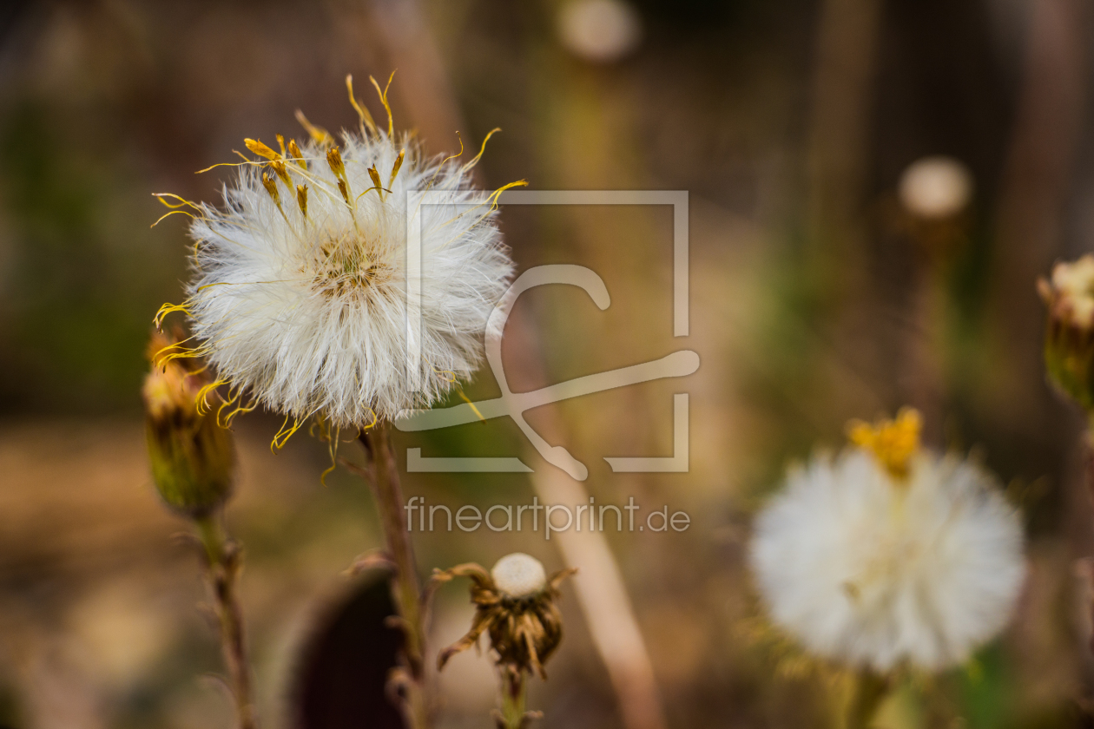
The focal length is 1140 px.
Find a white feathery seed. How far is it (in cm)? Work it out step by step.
Location: (345, 281)
Opposite edges: (192, 317), (500, 245)
Size in pixels = √((500 - 192)² + (317 - 245)²) = 316 px
Actual size ≈ 3.4 cm
Depth = focal length × actual size / size in pixels = 1140 × 3.4 / 316 = 12.3 cm
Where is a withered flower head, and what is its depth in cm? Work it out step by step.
Location: (185, 434)
Opposite edges: (159, 333), (205, 515)
Size in pixels = √((205 - 159)² + (515 - 333)²) = 188 px
Actual size ≈ 2.1 cm
Depth = focal length × actual size / size in pixels = 1140 × 2.1 / 188 = 12.7 cm
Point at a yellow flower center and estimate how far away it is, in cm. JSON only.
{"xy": [890, 439], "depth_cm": 15.3}
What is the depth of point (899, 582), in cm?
15.7
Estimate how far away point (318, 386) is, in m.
0.118
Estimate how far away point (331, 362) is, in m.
0.117
